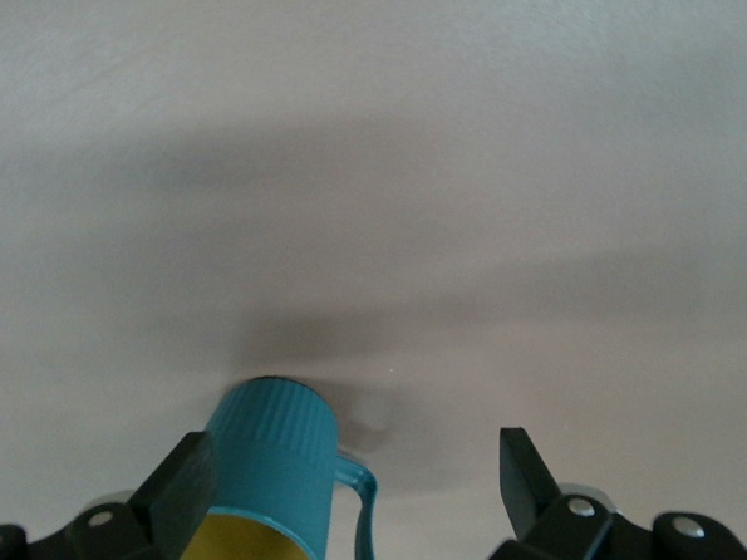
Query: Give me the range from the camera to the handle. Report lengths in inches. Round it.
Result: The depth is 11 in.
Query: Give me the range from the camera to the cup. Report lengths in inches. Round it.
Result: The depth is 9 in.
Query: vertical distance from gripper axis to the handle (end-effector frame)? Report lengths in inches. Round it.
Result: Shift 3 in down to line up.
Query: Does the handle lie left or right of the jaws?
Result: Left, as far as I can tell.
